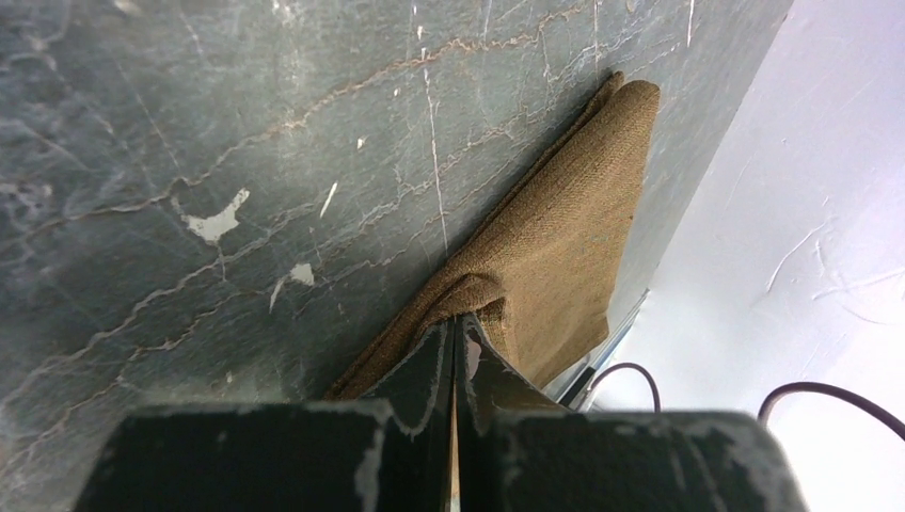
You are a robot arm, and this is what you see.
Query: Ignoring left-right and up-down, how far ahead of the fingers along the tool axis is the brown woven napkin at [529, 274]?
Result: Looks like 1.2 in.
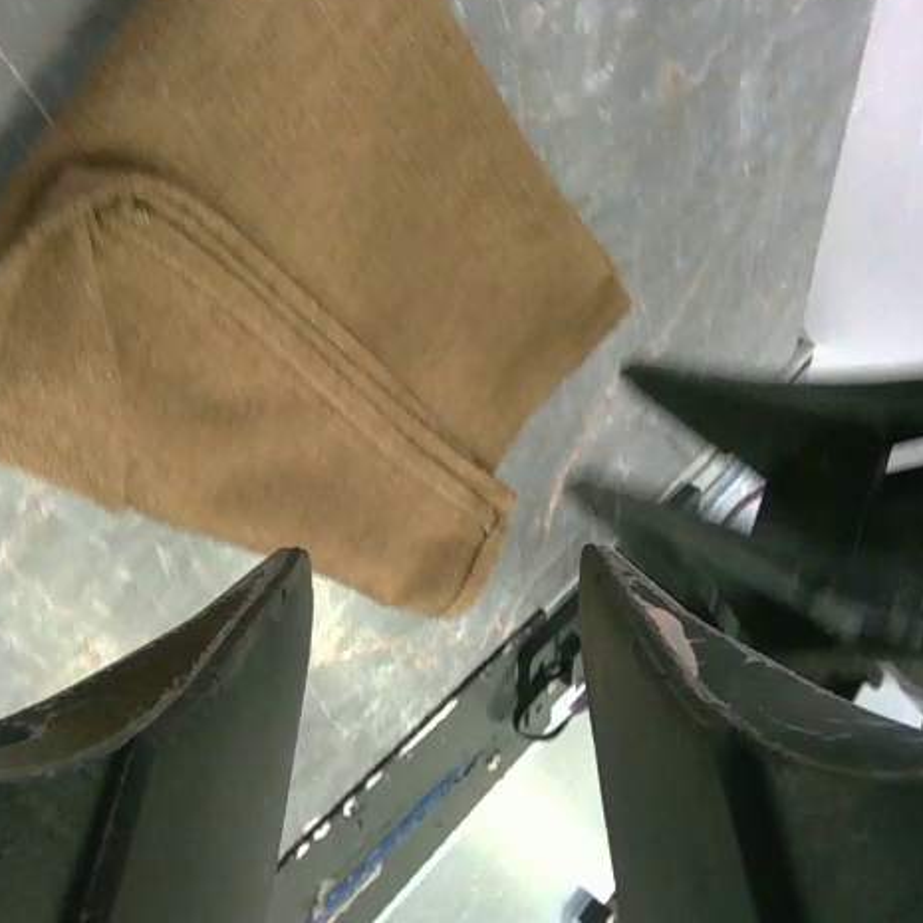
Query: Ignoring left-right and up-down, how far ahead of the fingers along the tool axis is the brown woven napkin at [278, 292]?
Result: Looks like 4.2 in.
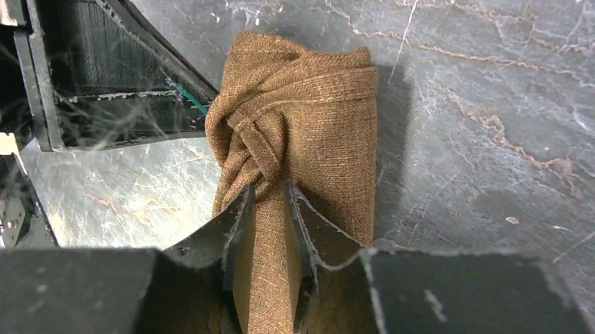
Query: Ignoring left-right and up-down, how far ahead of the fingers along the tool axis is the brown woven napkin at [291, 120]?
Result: Looks like 0.8 in.
